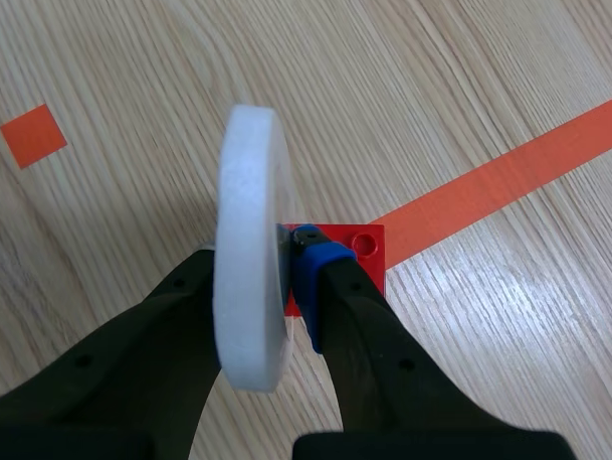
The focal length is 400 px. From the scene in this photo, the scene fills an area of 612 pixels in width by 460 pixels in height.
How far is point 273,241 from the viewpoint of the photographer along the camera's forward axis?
83 millimetres

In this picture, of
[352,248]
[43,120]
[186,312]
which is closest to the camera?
[186,312]

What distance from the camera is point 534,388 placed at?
161 mm

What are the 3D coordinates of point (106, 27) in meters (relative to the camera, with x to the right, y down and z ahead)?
(-0.089, -0.090, 0.176)

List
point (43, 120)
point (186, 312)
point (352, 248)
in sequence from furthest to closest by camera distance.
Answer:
point (43, 120), point (352, 248), point (186, 312)

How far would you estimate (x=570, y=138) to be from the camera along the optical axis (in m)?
0.181

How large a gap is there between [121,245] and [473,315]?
15.0cm

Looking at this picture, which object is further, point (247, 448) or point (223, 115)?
point (223, 115)

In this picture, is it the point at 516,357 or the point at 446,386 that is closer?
the point at 446,386

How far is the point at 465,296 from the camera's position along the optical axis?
0.166 m

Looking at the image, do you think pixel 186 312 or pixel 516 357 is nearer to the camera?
pixel 186 312

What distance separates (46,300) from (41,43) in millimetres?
111

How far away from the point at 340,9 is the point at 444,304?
0.144m

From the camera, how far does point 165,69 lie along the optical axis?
17.4 cm

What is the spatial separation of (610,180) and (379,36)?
128mm

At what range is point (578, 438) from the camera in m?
0.159

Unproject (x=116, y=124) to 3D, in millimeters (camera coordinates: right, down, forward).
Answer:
(-81, -45, 169)

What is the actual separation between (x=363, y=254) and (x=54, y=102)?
14.5cm

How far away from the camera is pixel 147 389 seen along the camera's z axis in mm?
73

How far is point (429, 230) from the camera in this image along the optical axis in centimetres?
17.0

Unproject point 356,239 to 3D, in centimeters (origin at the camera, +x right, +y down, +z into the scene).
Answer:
(1.9, 0.3, 14.5)

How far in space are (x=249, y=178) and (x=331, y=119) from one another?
109 mm

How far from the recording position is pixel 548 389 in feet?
0.529
